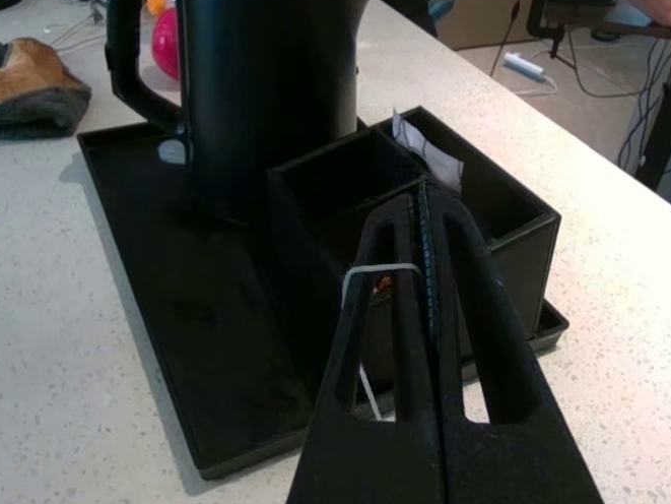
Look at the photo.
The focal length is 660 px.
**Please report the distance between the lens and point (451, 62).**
Point (451, 62) sits about 29.9 in away.

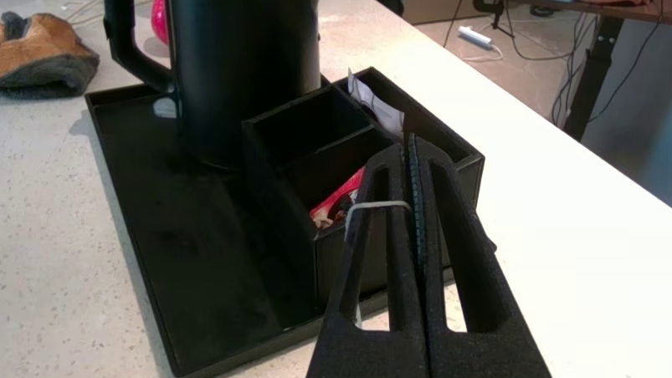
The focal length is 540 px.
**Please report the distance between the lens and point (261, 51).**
Point (261, 51) sits about 16.9 in away.

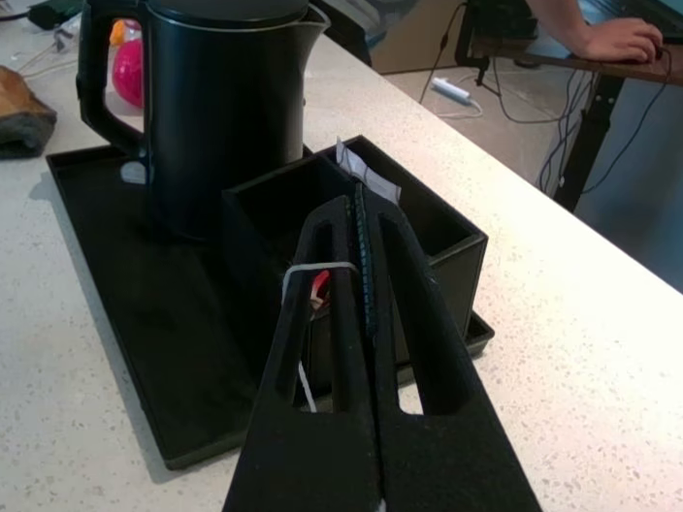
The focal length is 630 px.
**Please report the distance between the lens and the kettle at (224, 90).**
The kettle at (224, 90) sits about 17.4 in away.

